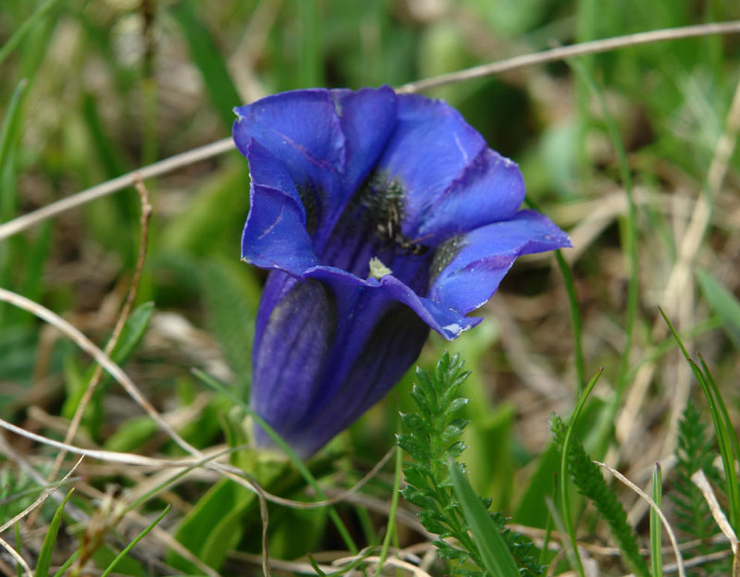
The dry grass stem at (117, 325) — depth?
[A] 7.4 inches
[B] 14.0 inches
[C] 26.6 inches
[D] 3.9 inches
A

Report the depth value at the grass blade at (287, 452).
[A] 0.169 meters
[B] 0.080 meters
A

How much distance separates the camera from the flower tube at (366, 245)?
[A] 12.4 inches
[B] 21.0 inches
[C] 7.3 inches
C

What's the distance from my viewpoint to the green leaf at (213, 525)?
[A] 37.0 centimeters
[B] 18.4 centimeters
B

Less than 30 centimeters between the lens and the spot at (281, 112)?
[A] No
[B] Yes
B

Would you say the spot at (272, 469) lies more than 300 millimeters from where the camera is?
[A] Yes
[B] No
B

